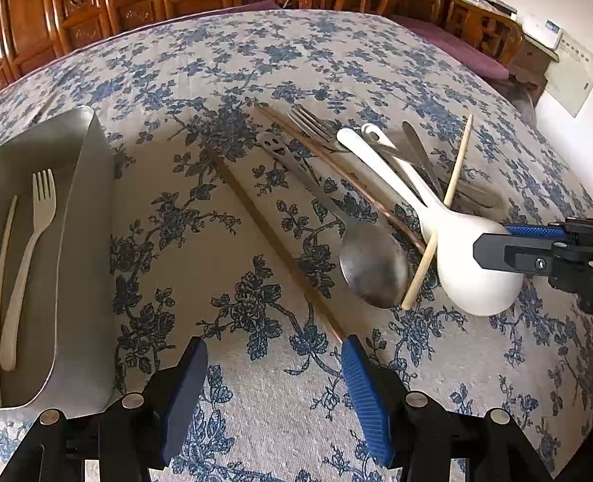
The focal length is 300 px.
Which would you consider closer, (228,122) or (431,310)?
(431,310)

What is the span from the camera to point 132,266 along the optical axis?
15.8cm

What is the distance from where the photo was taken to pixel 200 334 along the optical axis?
14.0 centimetres

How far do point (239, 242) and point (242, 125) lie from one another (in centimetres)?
11.8

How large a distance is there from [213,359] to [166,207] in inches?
4.14

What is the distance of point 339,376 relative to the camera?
0.135 metres

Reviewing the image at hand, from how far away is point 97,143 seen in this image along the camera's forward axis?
162mm

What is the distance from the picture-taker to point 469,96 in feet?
1.105

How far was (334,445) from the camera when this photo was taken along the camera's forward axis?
0.115 metres

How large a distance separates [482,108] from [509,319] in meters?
0.309

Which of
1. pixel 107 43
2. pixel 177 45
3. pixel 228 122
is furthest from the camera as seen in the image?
pixel 107 43

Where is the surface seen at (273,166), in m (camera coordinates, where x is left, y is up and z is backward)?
(0.016, 0.054, -0.210)

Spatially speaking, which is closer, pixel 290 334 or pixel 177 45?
pixel 290 334

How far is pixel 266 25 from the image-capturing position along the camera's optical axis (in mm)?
419

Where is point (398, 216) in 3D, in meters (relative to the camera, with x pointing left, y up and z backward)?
(-0.070, 0.017, -0.195)

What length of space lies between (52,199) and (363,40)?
487 millimetres

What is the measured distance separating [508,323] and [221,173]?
223 millimetres

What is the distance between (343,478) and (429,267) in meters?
0.124

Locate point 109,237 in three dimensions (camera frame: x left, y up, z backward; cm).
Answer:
(11.9, 0.4, -16.4)

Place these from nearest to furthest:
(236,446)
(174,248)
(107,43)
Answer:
(236,446), (174,248), (107,43)

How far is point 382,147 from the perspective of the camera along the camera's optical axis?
0.703ft

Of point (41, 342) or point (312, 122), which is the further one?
point (312, 122)

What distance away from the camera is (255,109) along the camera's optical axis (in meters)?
0.253
